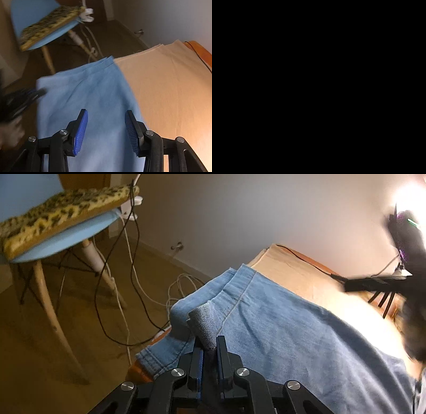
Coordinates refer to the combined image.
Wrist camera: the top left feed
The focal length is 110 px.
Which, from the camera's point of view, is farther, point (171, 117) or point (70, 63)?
point (70, 63)

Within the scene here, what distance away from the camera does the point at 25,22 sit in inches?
20.08

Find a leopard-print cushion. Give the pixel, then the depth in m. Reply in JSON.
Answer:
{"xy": [51, 23], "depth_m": 0.417}

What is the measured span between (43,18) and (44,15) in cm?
4.2

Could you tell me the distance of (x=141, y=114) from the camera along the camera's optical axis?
0.201 m

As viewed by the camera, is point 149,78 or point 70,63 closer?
point 149,78

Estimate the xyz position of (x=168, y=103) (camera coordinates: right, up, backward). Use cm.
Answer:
(13.1, -3.8, -19.9)

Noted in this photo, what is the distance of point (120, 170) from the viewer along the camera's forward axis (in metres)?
0.138

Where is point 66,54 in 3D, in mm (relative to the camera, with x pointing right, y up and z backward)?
(-422, 333, -1055)

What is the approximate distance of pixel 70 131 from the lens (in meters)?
0.081

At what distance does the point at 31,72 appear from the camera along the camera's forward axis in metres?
1.039

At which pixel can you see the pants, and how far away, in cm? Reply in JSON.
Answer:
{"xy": [97, 102], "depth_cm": 22.0}

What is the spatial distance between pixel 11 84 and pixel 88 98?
4.574 ft

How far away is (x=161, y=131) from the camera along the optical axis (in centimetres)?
17.1

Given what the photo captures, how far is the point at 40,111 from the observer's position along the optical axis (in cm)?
21.5

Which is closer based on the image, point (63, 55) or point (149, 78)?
point (149, 78)

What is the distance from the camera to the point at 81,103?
0.225 metres

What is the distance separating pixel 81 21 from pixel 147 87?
466 millimetres

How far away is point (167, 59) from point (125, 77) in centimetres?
14.0
